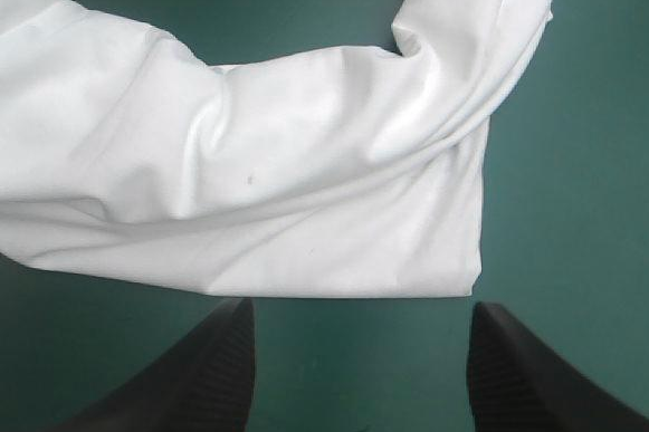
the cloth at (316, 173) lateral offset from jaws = Left by 2.2cm
